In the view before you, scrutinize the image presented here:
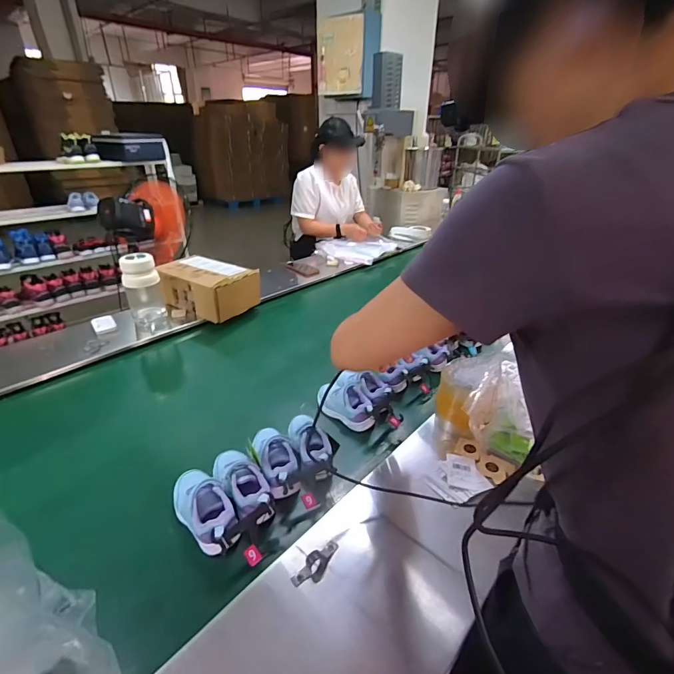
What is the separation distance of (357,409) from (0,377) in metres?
0.863

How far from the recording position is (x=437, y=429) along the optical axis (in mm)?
785

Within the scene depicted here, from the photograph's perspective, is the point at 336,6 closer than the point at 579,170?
No

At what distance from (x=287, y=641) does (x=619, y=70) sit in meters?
0.664

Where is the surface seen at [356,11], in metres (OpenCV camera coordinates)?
(0.111, -1.840, 2.104)

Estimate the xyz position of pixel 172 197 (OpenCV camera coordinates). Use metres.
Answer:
(-0.954, -0.807, 2.153)

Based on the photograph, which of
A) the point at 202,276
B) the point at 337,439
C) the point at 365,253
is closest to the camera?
the point at 337,439

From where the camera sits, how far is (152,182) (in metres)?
2.151

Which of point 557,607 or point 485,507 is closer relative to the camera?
point 485,507

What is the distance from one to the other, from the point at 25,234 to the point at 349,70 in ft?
6.548

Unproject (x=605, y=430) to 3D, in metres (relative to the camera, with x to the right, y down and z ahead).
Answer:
(0.212, 0.074, 0.294)

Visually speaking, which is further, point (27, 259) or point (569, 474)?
point (27, 259)

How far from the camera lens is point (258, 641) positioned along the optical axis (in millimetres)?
455

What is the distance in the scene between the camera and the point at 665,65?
28.1 cm

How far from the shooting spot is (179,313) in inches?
47.10

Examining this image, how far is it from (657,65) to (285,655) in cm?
68.5

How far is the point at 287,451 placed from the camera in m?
0.670

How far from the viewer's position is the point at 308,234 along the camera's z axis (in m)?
1.882

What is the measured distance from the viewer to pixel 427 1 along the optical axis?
205.5 centimetres

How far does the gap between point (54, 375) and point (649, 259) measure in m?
1.143

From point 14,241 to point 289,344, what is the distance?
5.184ft

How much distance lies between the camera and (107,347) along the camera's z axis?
1018mm

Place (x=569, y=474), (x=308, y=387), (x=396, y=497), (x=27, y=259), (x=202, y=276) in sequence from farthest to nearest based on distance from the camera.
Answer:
(x=27, y=259) > (x=202, y=276) > (x=308, y=387) > (x=396, y=497) > (x=569, y=474)
